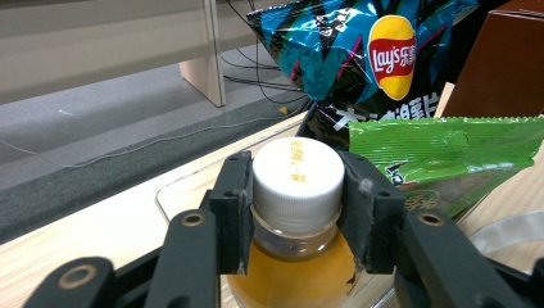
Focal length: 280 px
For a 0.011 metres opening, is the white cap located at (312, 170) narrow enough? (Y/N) N
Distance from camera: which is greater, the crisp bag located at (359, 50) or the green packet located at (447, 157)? The crisp bag, it's more distant.
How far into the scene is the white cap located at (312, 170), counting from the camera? Roughly 0.09 metres.
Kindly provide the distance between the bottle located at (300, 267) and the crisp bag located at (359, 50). It's about 0.14 metres.
